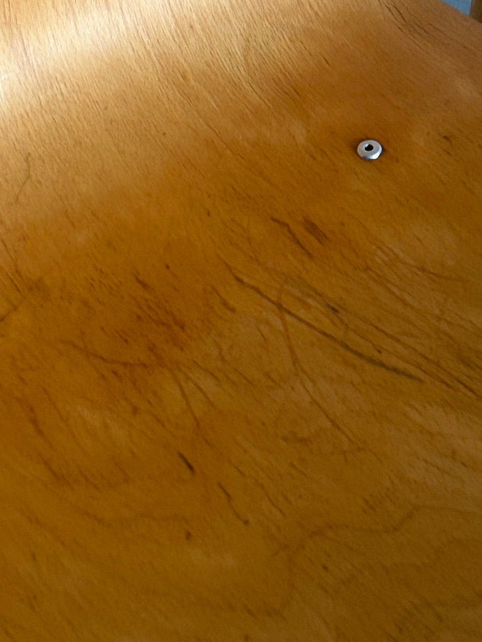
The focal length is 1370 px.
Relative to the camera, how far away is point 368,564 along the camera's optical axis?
543 mm

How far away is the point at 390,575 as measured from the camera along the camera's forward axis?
54 centimetres

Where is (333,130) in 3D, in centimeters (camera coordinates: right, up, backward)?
(5, 10, -73)

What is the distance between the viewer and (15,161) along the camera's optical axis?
69 centimetres

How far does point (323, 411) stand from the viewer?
602mm

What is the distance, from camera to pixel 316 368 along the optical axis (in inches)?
24.4

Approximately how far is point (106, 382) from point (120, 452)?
40mm

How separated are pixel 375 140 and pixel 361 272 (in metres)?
0.10

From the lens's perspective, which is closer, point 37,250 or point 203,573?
point 203,573

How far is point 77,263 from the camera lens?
2.17ft

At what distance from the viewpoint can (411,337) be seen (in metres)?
0.63

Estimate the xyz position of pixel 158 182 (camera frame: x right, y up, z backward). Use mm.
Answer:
(-42, 71, -703)

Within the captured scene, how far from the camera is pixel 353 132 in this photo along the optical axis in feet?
2.41

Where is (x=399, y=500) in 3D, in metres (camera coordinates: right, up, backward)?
(0.07, -0.07, -0.57)

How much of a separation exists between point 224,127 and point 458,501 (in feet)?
0.86

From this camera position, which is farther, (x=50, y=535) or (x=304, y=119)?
(x=304, y=119)

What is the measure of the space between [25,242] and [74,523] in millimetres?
167

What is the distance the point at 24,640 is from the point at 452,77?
0.41 meters

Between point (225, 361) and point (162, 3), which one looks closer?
point (225, 361)

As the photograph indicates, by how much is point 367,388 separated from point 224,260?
0.11 metres

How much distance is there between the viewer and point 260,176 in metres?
0.71
